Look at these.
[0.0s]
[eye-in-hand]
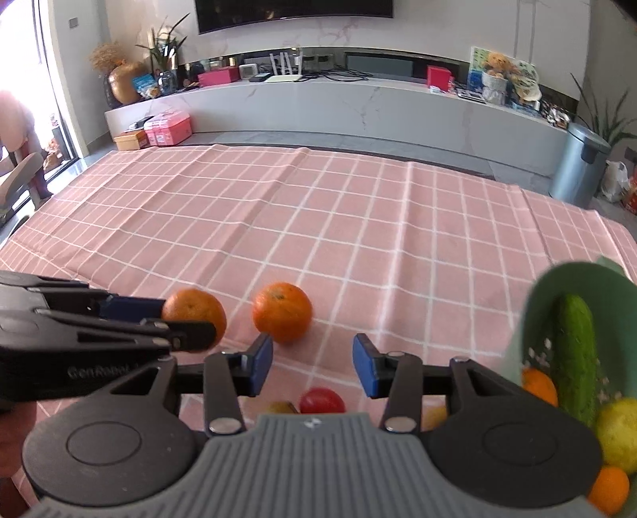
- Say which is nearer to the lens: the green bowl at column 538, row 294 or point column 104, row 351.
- point column 104, row 351
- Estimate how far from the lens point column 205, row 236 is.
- approx. 30.5 cm
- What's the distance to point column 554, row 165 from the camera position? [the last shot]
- approx. 113.2 cm
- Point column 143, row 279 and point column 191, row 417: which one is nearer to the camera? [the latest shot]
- point column 191, row 417
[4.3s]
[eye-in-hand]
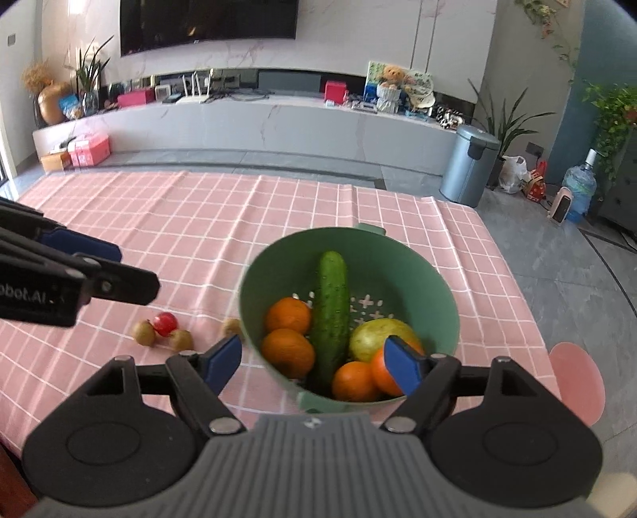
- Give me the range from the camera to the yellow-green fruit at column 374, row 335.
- approx. 23.9 cm
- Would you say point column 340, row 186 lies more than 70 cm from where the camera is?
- no
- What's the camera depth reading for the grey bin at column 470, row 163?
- approx. 123.0 cm
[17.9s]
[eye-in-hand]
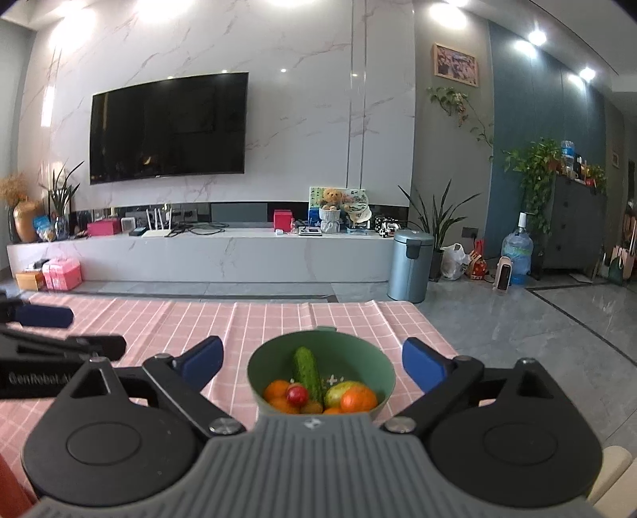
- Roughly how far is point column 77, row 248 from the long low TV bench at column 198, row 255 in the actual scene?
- approx. 97.0 cm
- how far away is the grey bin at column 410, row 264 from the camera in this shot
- approx. 158.2 cm
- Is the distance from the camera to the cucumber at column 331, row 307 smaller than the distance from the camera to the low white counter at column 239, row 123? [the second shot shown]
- yes
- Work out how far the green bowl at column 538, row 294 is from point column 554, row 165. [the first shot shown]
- approx. 162.0 cm
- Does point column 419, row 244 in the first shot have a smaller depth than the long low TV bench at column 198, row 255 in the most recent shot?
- yes
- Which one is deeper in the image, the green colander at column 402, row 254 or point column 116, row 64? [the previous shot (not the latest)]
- point column 116, row 64
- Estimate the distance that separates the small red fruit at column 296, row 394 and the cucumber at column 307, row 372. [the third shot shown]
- approx. 6.8 cm
